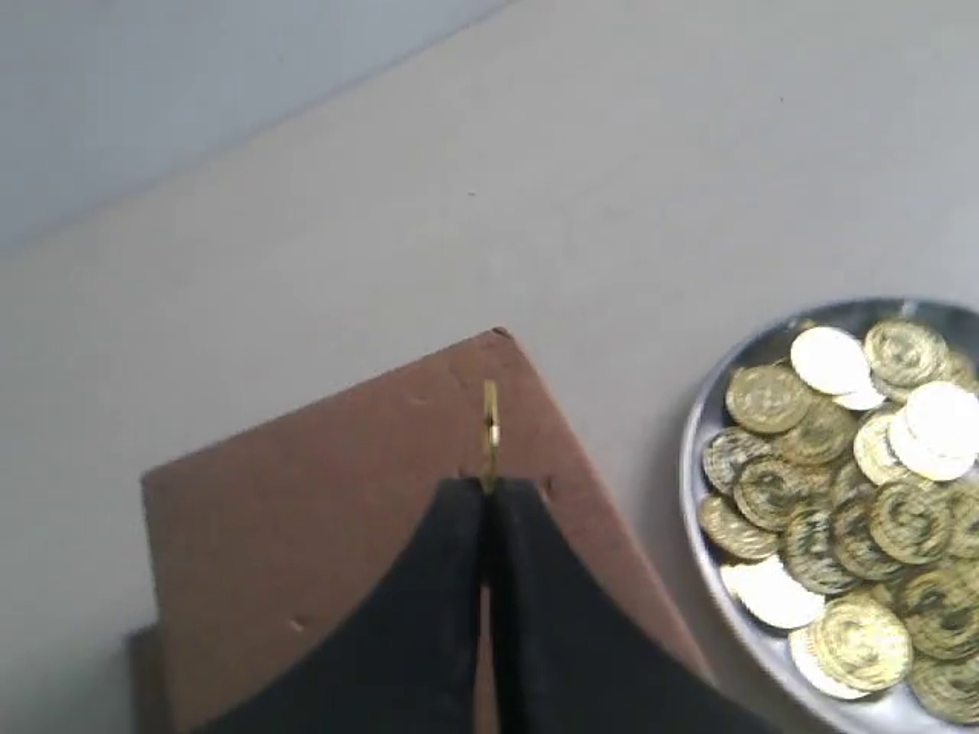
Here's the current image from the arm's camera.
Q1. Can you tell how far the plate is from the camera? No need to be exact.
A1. Approx. 28 centimeters

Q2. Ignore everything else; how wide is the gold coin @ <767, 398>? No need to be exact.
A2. Approx. 4 centimeters

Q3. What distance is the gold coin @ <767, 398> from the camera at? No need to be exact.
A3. Approx. 35 centimeters

